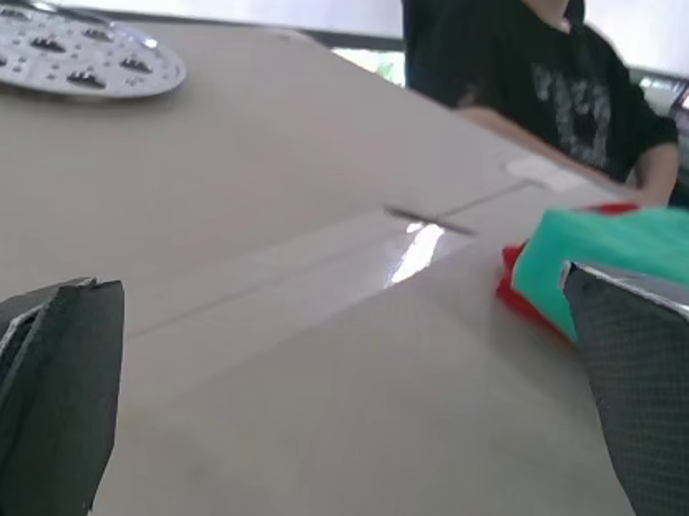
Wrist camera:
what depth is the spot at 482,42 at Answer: 0.955 m
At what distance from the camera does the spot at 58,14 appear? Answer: 0.568 m
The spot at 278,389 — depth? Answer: 0.245 m
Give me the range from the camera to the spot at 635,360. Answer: 0.085 m
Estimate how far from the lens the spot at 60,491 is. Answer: 0.068 m
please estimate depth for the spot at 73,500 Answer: 0.072 m
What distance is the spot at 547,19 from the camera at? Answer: 1.038 m
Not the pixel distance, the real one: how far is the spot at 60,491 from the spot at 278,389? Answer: 0.179 m
